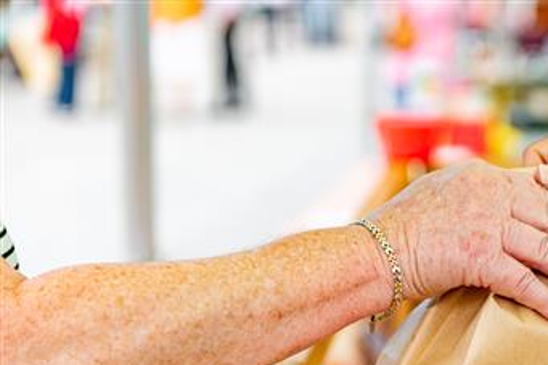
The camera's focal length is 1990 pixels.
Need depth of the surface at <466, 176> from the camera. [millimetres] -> 1592 mm
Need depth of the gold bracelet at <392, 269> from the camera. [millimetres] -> 1551 mm
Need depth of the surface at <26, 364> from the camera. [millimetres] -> 1393 mm
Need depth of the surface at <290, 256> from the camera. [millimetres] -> 1501 mm
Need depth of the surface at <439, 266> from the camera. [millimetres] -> 1567 mm
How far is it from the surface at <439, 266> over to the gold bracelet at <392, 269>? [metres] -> 0.040 m
